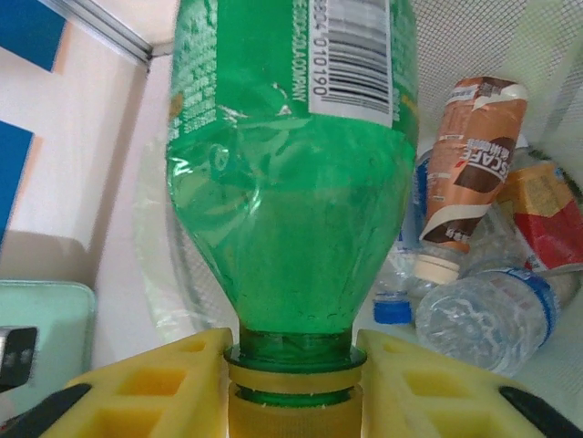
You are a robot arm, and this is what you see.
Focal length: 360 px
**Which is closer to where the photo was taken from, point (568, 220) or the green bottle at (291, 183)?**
green bottle at (291, 183)

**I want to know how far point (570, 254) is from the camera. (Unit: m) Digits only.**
0.285

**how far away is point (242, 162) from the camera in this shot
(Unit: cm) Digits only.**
7.1

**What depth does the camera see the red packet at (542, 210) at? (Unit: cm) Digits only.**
29.7

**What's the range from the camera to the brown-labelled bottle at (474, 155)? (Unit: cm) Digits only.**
26.6

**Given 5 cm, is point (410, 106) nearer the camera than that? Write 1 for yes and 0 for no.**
0

